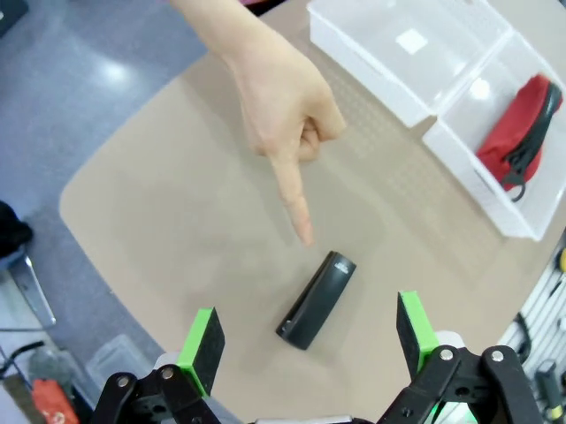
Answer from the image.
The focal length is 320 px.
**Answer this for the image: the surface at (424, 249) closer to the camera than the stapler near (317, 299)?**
No

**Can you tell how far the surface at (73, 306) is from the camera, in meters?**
1.202

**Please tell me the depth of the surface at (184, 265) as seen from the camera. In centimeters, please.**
37.6

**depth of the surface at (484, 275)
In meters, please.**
0.387

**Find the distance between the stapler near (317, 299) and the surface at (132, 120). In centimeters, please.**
33.6

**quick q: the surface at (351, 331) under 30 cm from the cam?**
No

